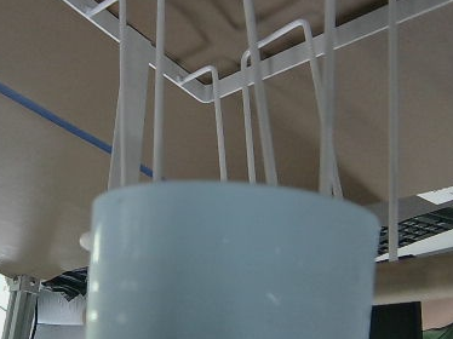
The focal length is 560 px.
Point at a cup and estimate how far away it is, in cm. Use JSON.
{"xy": [231, 288], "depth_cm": 10.4}
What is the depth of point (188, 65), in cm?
35.8
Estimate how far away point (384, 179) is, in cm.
47.9
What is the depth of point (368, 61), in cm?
34.2
